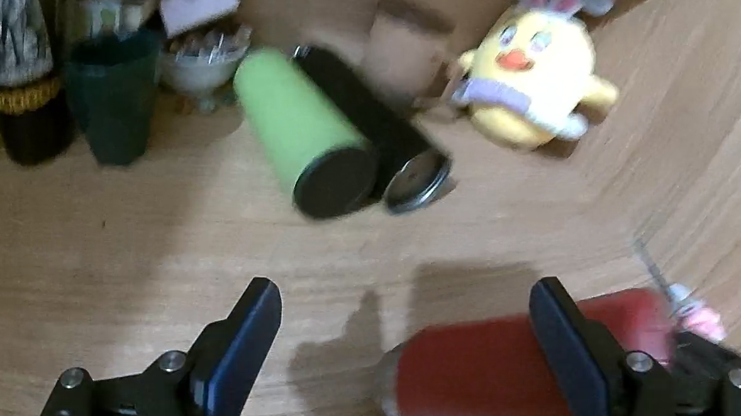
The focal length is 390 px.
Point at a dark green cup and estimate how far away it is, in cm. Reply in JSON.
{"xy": [110, 75], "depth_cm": 17.9}
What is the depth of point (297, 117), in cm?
25.9
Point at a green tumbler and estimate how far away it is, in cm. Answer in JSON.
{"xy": [323, 163], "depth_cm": 23.7}
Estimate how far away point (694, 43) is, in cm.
32.5
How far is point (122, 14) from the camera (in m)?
0.227
